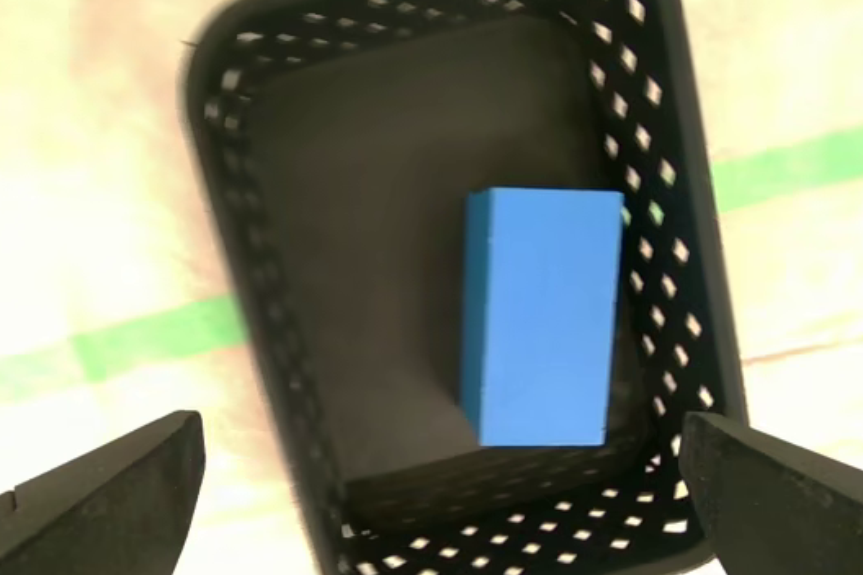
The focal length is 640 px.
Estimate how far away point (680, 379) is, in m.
0.218
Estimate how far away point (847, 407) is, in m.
0.261
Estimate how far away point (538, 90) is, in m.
0.228
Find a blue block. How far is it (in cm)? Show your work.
Location: (540, 294)
Edges: (536, 445), (545, 190)
Apparent size = √((545 - 536)² + (445 - 190)²) = 255 px
Physical size ≈ 8.0 cm
Depth = focal length · physical size / apparent size = 640 · 8.0 / 255 = 20.1 cm
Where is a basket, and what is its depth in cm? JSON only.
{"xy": [373, 92], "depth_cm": 22.5}
